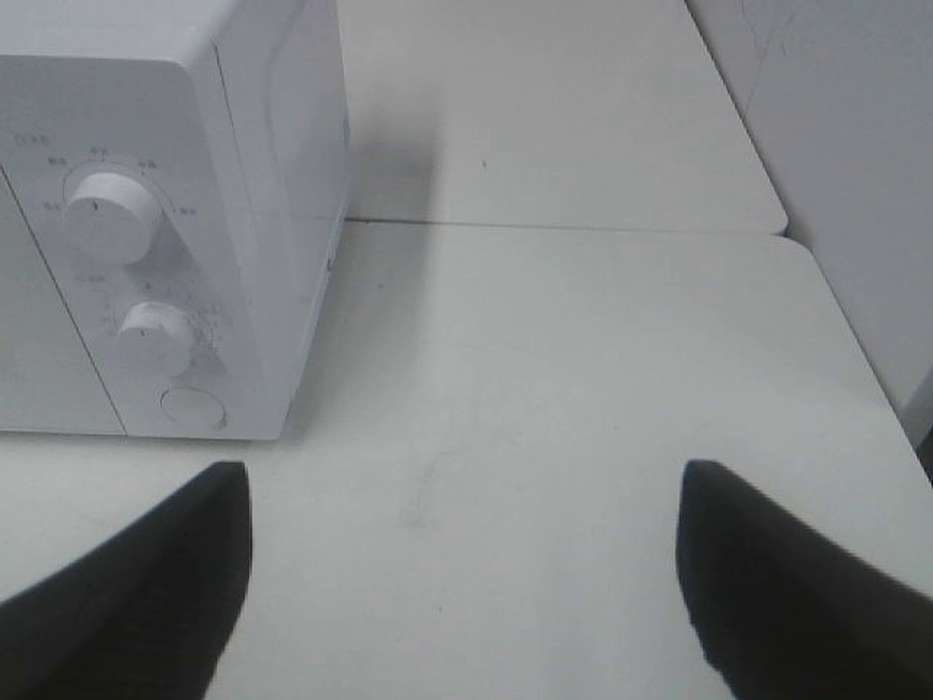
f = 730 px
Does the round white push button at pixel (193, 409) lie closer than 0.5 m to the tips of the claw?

Yes

